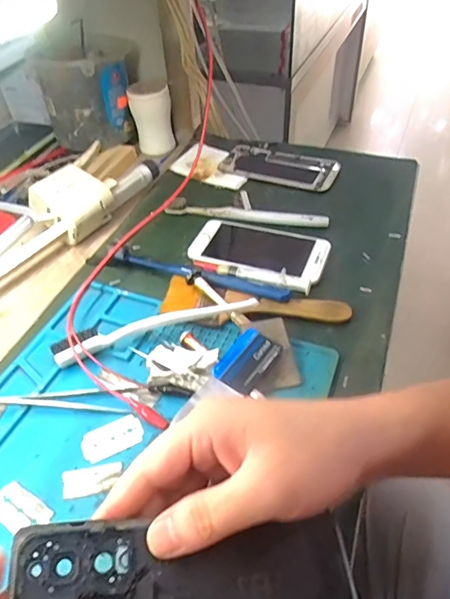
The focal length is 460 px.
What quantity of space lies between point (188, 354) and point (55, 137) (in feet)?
1.36

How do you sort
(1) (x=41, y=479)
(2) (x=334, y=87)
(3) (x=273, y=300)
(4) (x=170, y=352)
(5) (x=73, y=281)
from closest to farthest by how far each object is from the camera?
(1) (x=41, y=479) → (4) (x=170, y=352) → (3) (x=273, y=300) → (5) (x=73, y=281) → (2) (x=334, y=87)

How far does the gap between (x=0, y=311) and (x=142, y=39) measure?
39.0 cm

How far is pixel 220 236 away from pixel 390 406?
0.28 m

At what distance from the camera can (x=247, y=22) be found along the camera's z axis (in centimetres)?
109.4

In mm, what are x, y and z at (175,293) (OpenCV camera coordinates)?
(-46, -6, 426)

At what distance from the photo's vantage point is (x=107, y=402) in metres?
0.35

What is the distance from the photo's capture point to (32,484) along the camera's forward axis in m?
0.31

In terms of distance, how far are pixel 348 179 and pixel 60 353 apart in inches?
15.68

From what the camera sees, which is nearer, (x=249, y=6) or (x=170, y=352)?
(x=170, y=352)

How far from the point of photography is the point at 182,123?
0.62 meters

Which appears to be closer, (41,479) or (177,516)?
(177,516)

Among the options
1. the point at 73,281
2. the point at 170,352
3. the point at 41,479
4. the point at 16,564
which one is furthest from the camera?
the point at 73,281

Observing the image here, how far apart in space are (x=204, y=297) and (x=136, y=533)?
0.750ft

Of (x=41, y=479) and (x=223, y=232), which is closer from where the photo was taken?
(x=41, y=479)

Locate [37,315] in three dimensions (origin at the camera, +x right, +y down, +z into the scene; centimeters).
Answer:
(-17.5, 1.5, 42.9)

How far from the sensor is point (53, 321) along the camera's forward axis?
0.41 metres

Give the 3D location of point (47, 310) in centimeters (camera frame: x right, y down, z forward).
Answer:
(-16.7, 1.0, 43.2)

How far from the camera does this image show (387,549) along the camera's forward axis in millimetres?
484

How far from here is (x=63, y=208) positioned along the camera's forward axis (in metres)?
0.47

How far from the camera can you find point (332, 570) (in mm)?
228

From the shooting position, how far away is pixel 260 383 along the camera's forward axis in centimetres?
35.2

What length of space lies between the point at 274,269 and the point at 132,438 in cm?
20.4
